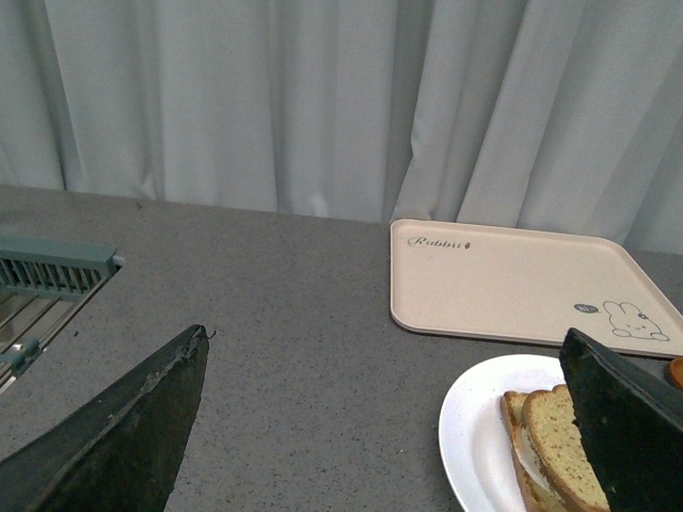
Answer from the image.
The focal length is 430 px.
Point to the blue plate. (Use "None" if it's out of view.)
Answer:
None
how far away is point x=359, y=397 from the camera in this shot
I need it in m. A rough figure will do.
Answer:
0.42 metres
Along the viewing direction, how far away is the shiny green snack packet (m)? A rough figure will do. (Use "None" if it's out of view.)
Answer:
None
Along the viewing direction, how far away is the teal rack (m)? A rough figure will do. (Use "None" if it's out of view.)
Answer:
0.62 metres
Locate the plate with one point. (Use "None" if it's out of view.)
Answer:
x=475, y=432
